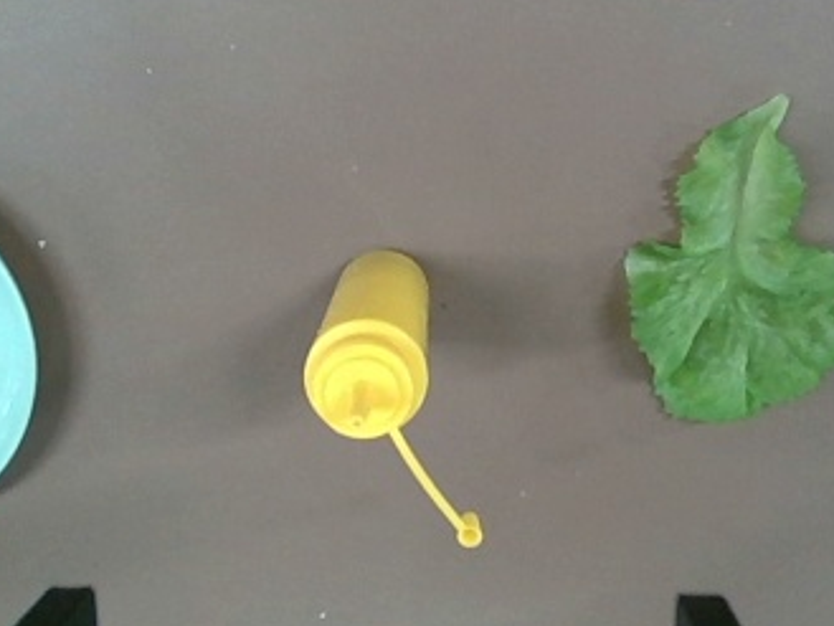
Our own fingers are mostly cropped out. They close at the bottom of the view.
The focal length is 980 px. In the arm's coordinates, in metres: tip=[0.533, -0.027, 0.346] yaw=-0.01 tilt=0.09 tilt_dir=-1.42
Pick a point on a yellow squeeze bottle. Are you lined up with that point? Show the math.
Yellow squeeze bottle: at (366, 376)
Going straight down, the gripper lands at: (422, 239)
Offset right in the image ~ -0.019 m
Offset up in the image ~ -0.023 m
Image right, in the arm's axes = (cos(yaw), sin(yaw)) = (cos(-0.01), sin(-0.01)) = (1.000, -0.010)
Image up, in the arm's axes = (-sin(yaw), cos(yaw)) = (0.010, 1.000)
Move = offset right * image right + offset up * image up = -0.019 * (1.000, -0.010) + (-0.023) * (0.010, 1.000) = (-0.019, -0.023) m
Target = tip + move = (0.533, -0.027) + (-0.019, -0.023) = (0.514, -0.050) m
Distance to move = sqrt((-0.019)**2 + (-0.023)**2) = 0.030 m
Lined up (within 0.02 m)? 0.030 >= 0.02, so no
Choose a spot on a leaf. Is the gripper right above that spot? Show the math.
Leaf: at (744, 318)
Going straight down, the gripper lands at: (422, 239)
Offset right in the image ~ 0.166 m
Offset up in the image ~ -0.042 m
Image right, in the arm's axes = (cos(yaw), sin(yaw)) = (cos(-0.01), sin(-0.01)) = (1.000, -0.010)
Image up, in the arm's axes = (-sin(yaw), cos(yaw)) = (0.010, 1.000)
Move = offset right * image right + offset up * image up = 0.166 * (1.000, -0.010) + (-0.042) * (0.010, 1.000) = (0.166, -0.044) m
Target = tip + move = (0.533, -0.027) + (0.166, -0.044) = (0.699, -0.071) m
Distance to move = sqrt(0.166**2 + (-0.044)**2) = 0.172 m
Lined up (within 0.02 m)? 0.172 >= 0.02, so no
